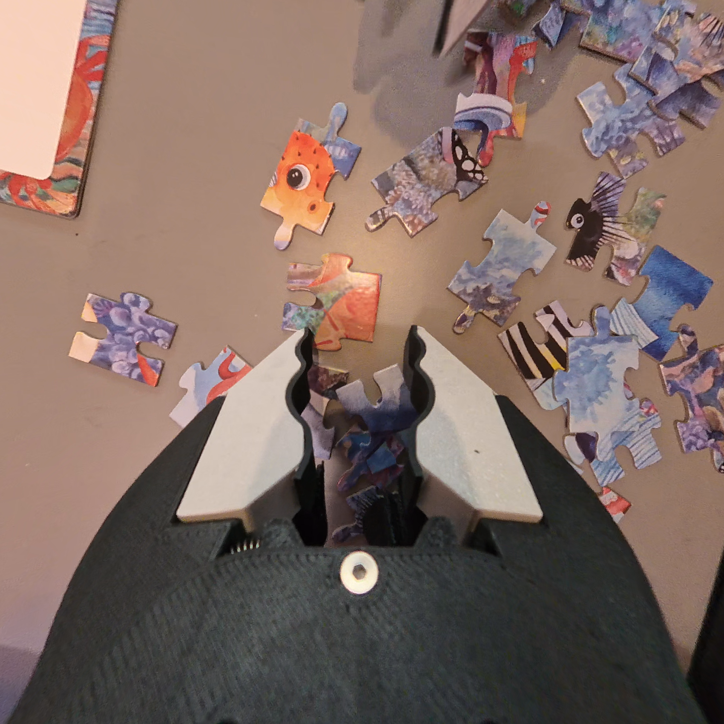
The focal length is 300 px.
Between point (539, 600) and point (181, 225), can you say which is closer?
point (539, 600)

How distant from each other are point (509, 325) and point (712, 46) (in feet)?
0.531

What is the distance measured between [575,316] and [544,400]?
45 millimetres

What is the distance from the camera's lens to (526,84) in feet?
0.484

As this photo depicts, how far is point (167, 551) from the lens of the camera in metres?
0.056

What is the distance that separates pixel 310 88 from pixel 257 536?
0.627 feet

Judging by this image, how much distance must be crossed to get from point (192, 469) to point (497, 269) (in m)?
0.151

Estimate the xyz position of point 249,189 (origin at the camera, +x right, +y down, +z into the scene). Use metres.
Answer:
(-0.056, -0.086, 0.152)

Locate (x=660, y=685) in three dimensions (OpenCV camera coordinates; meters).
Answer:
(0.041, 0.044, 0.041)

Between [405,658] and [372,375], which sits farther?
[372,375]

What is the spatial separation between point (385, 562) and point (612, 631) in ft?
0.115

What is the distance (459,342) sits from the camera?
0.154 m

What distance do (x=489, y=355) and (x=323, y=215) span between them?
109 millimetres

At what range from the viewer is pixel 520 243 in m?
0.150

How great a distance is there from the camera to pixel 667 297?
0.494ft

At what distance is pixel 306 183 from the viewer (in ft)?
0.496

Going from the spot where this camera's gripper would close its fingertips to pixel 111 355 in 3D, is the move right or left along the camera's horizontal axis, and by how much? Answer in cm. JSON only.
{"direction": "left", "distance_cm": 12.8}

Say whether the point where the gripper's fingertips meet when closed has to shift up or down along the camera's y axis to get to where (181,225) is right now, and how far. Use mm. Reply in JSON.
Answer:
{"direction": "up", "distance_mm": 53}

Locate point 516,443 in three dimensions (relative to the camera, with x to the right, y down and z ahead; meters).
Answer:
(0.039, 0.021, 0.076)

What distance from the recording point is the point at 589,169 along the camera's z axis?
14.9 centimetres

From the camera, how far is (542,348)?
153 mm

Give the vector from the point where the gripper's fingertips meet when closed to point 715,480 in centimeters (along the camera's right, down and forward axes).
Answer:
(17.9, 7.6, 0.2)

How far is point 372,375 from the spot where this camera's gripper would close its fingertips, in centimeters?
2.3

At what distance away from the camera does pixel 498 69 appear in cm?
14.7

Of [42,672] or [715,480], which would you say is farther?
[715,480]
